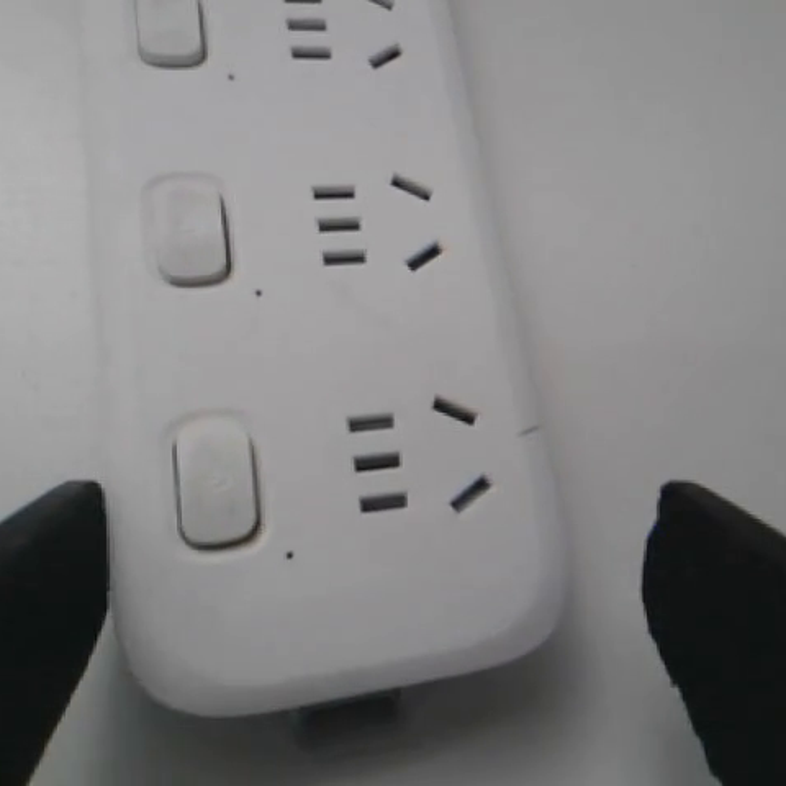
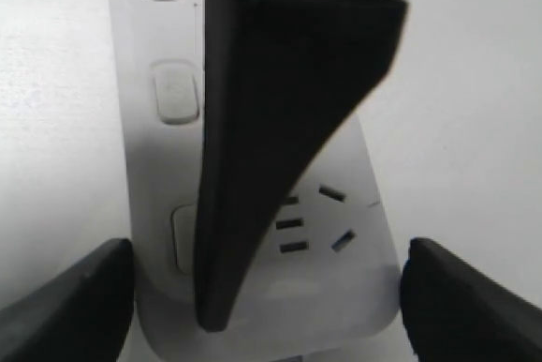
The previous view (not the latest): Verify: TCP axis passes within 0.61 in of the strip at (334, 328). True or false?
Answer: false
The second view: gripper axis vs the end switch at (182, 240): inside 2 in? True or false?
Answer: true
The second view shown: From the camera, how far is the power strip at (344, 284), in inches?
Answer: 4.6 in
